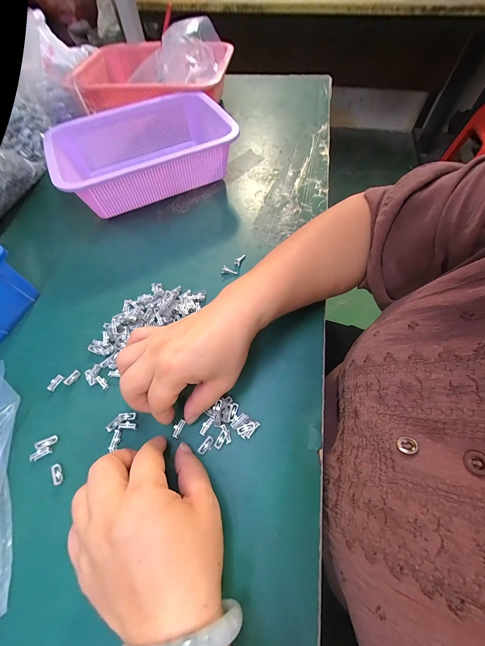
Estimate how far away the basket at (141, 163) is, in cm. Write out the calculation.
Endpoints: (51, 181), (235, 120)
Real span: about 30.6 cm
Span in pixels = sqrt((235 - 51)^2 + (181 - 120)^2) = 194 px
Focal length: about 250 px
Depth = focal length * real span / span in pixels = 250 * 30.6 / 194 = 39.4 cm
